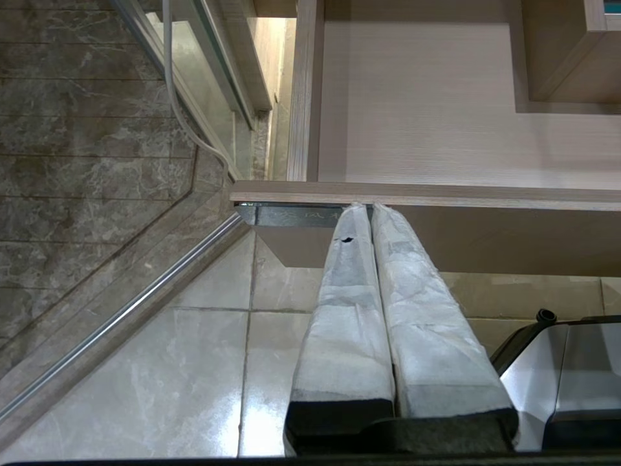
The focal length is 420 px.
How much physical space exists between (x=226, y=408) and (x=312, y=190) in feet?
1.091

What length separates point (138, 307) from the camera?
17.63 inches

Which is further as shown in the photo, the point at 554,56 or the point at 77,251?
the point at 77,251

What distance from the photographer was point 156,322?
1.482 feet

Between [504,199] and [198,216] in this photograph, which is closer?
[504,199]

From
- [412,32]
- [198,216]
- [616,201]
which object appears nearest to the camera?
[616,201]

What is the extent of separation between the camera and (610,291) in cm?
43.1

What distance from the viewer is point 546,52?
28.7cm

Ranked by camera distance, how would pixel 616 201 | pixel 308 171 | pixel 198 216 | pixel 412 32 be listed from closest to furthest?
1. pixel 616 201
2. pixel 308 171
3. pixel 412 32
4. pixel 198 216

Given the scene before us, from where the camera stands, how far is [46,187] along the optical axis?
1.610 feet

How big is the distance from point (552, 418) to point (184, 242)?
36.6 centimetres

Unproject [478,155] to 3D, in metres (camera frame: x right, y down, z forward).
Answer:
(0.122, -0.056, 0.302)

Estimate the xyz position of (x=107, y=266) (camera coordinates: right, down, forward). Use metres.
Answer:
(-0.217, 0.036, 0.459)

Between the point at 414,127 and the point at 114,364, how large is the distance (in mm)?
376

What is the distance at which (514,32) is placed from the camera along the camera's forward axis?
325 mm

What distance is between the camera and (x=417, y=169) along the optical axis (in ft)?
0.995

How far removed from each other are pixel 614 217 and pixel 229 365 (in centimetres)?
36.7

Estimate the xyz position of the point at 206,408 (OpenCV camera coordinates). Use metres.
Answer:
(-0.104, 0.176, 0.426)

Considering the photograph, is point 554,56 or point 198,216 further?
point 198,216

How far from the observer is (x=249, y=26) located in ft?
1.179

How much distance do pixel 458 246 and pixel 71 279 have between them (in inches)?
16.13

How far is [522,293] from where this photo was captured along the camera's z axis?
0.439 meters

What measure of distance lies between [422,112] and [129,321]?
35.3cm
